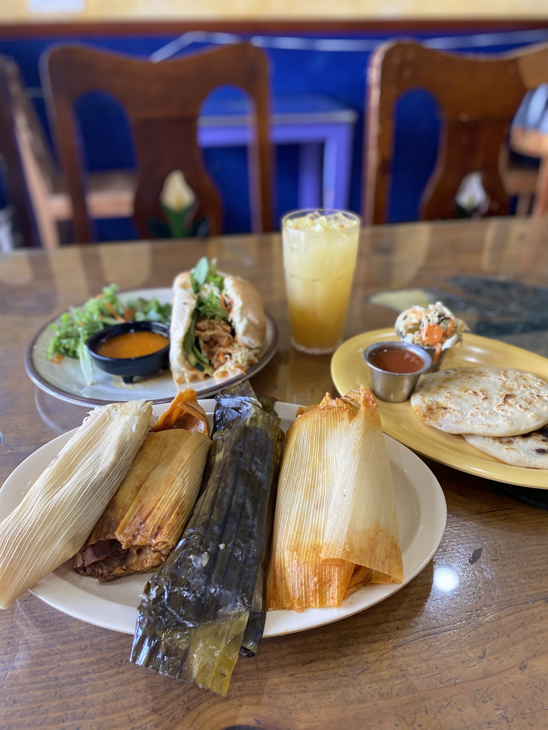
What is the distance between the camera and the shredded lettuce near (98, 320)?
Approximately 66.8 centimeters
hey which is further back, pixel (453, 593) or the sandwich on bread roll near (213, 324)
The sandwich on bread roll near (213, 324)
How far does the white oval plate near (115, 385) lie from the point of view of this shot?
Approximately 59.2 centimeters
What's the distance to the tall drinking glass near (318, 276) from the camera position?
Approximately 62.9 centimeters
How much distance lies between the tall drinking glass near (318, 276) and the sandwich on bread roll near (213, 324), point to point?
Approximately 11.1 centimeters
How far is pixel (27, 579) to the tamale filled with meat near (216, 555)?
Approximately 11.4 centimeters
